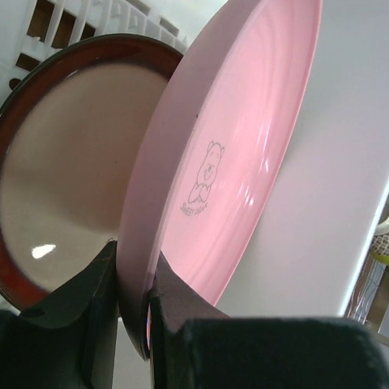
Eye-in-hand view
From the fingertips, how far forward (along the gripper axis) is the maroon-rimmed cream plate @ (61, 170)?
around 0.061 m
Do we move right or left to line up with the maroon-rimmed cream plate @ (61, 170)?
left
